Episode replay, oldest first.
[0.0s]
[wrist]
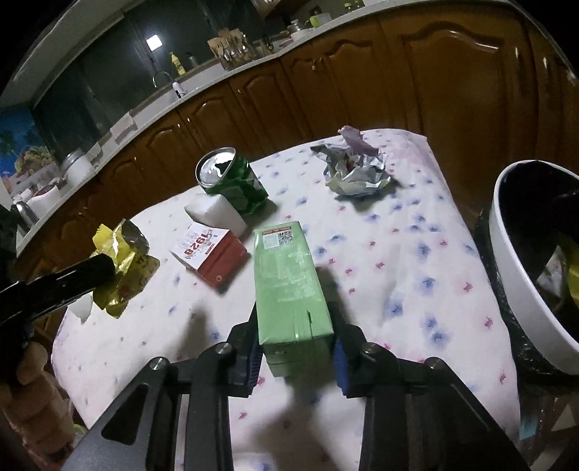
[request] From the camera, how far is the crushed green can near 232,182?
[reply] I'd estimate 21 cm.
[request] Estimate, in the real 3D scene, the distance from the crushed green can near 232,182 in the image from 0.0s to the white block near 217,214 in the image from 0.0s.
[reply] 4 cm or so.
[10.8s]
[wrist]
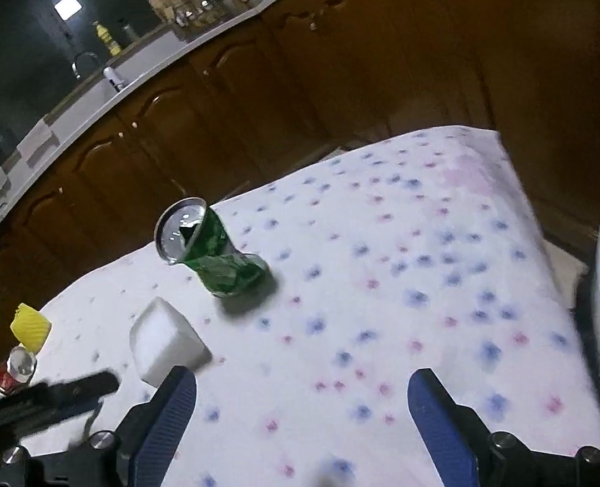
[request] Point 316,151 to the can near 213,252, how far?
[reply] Close to 139 cm.
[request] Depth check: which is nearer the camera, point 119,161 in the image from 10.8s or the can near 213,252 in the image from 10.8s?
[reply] The can near 213,252 in the image from 10.8s, it seems.
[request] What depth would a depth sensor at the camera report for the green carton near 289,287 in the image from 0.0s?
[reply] Roughly 11 cm from the viewpoint.
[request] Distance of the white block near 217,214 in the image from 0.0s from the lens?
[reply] It's 21 cm away.
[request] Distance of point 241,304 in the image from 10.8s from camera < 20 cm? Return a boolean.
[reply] False
